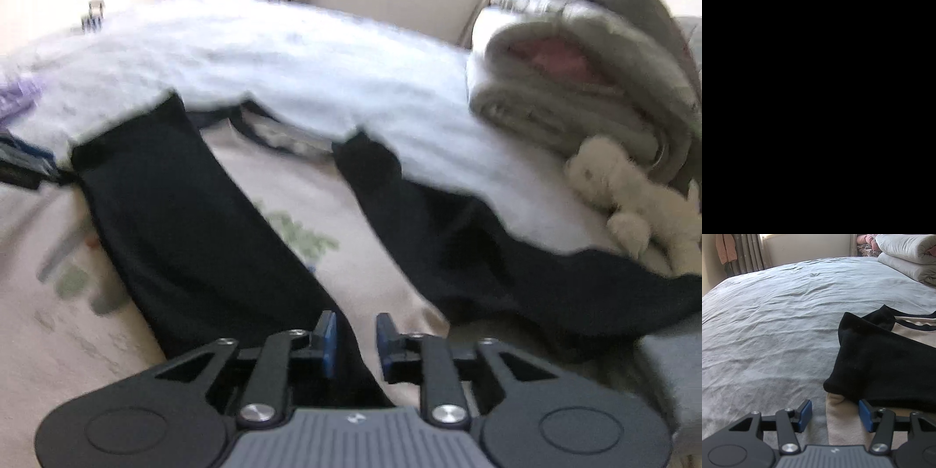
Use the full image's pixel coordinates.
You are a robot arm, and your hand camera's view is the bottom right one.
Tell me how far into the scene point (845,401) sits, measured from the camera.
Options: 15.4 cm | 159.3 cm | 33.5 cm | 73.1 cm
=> 15.4 cm
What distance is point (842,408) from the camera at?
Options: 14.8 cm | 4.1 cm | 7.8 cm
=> 14.8 cm
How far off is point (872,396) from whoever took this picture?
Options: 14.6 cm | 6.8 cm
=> 14.6 cm
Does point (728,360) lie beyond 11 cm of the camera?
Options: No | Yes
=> Yes
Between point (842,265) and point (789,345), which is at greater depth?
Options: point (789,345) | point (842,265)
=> point (842,265)
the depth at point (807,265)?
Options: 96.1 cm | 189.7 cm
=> 96.1 cm
